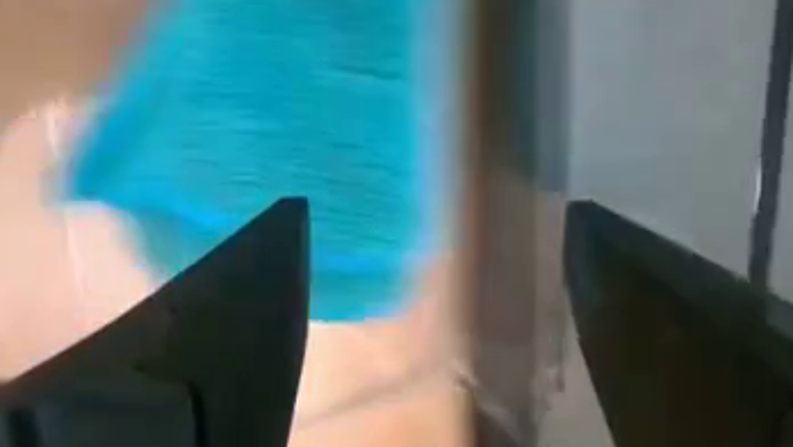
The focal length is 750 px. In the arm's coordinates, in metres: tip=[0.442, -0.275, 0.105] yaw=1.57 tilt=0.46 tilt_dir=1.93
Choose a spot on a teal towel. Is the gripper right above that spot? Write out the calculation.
Teal towel: at (240, 119)
Going straight down, the gripper lands at: (242, 132)
Error right in the picture ≈ 0.000 m
Error up in the picture ≈ 0.003 m
Picture right, in the arm's axes = (cos(yaw), sin(yaw)) = (cos(1.57), sin(1.57)) = (0.001, 1.000)
Picture up, in the arm's axes = (-sin(yaw), cos(yaw)) = (-1.000, 0.001)
Move = error right × picture right + error up × picture up = 0.000 × (0.001, 1.000) + 0.003 × (-1.000, 0.001) = (-0.003, 0.000) m
New position = tip + move = (0.442, -0.275) + (-0.003, 0.000) = (0.439, -0.275) m
Length of the move = √((-0.003)² + 0.000²) = 0.003 m
Lined up (within 0.02 m)? 0.003 < 0.02, so yes
